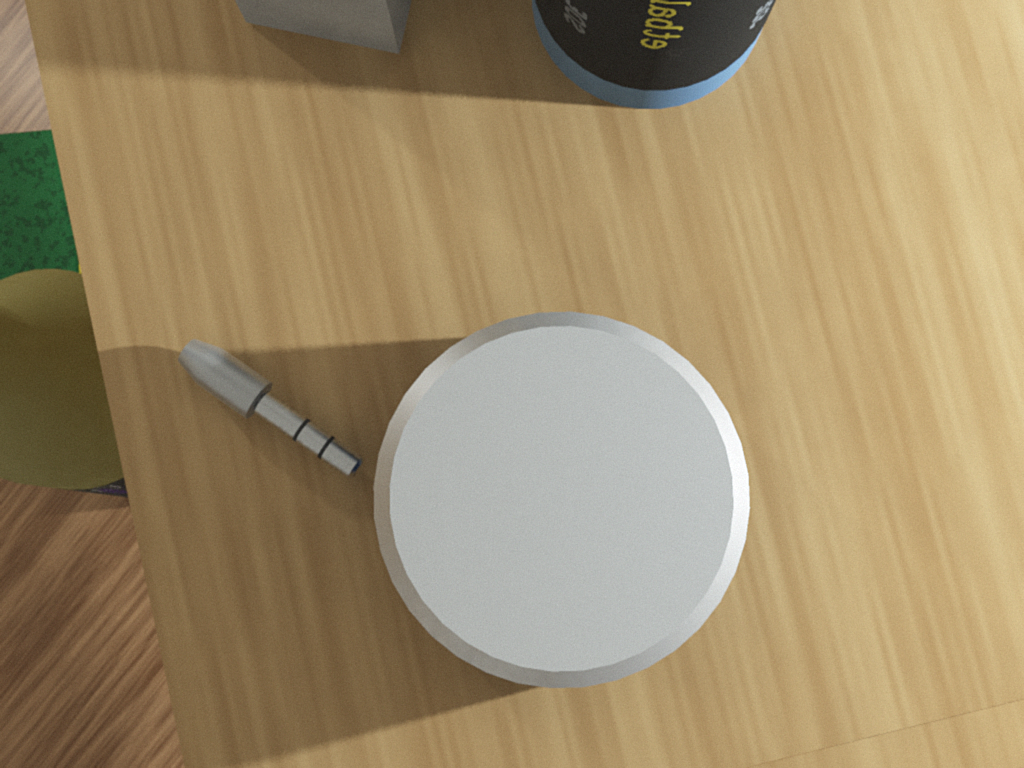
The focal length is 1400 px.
depth reading for the surface at [122, 512] = 26.2 inches
extra depth of the surface at [769, 133] over the surface at [439, 595] = 1.9 inches
range to the can @ [561, 499] = 12.3 inches
the surface at [71, 261] range from camera = 25.7 inches
the plug @ [261, 402] z distance from camera = 13.4 inches
